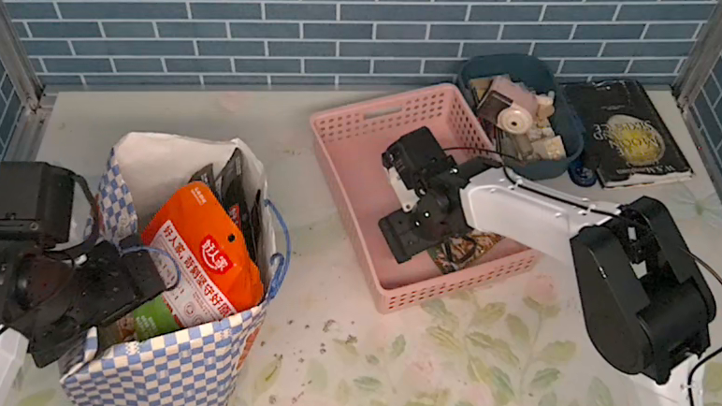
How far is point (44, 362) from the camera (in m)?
0.648
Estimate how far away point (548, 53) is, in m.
1.223
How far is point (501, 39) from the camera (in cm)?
119.1
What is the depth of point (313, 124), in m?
1.085
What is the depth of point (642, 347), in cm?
56.0
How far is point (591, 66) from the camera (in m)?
1.245
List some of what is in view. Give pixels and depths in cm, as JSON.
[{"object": "black book with yellow picture", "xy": [624, 140], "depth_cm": 114.5}, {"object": "pink paper roll", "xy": [515, 121], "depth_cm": 110.6}]
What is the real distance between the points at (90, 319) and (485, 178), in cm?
42.3
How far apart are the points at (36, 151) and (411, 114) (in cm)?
63.7
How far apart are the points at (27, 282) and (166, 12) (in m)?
0.754
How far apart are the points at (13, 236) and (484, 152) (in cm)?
72.0
